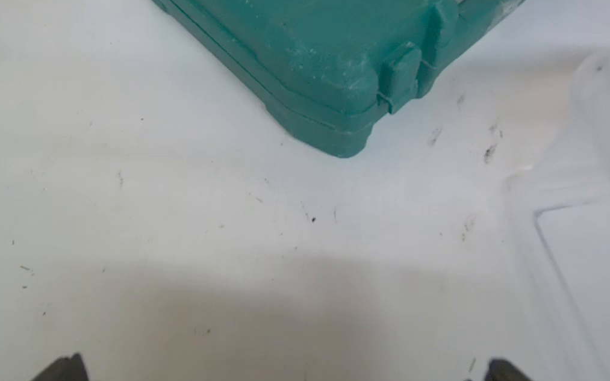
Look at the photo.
What is the direct line distance between the point at (211, 322) and the point at (141, 25) (millimetres)? No need to be exact.
171 mm
How much farther than the point at (37, 218) is the point at (174, 76) from the camera (millimetres)? No need to be exact.
37 mm
Let me know how far beyond the point at (468, 304) the point at (179, 169) sits along the viewing direction. (Unit: millimetres) No need to be exact.
28 mm
How far is the point at (37, 218) from the point at (560, 165) (millimetres)? No need to be exact.
230 mm
Please tell me the depth of the point at (560, 165) as seen from the camera. (Unit: millimetres) No need to be exact.
181 mm
Say the depth of the point at (211, 322). (Unit: millimetres) No need to be exact.
152 mm
Where along the depth axis is the point at (141, 25), counting from the camera (millimetres)? No need to be exact.
230 mm
